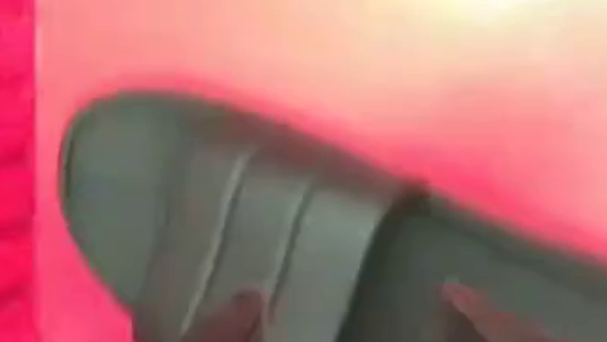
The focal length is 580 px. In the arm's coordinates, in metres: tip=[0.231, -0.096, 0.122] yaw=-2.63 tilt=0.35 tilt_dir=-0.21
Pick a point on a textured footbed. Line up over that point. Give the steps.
Textured footbed: at (139, 130)
Going straight down, the gripper lands at: (402, 219)
Gap right in the picture ≈ -0.105 m
Gap up in the picture ≈ 0.034 m
Picture right, in the arm's axes = (cos(yaw), sin(yaw)) = (cos(-2.63), sin(-2.63)) = (-0.872, -0.490)
Picture up, in the arm's axes = (-sin(yaw), cos(yaw)) = (0.490, -0.872)
Move = gap right × picture right + gap up × picture up = -0.105 × (-0.872, -0.490) + 0.034 × (0.490, -0.872) = (0.108, 0.022) m
New position = tip + move = (0.231, -0.096) + (0.108, 0.022) = (0.339, -0.074) m
Distance to move = √(0.108² + 0.022²) = 0.110 m
Lined up already (within 0.02 m)? 0.110 ≥ 0.02, so no
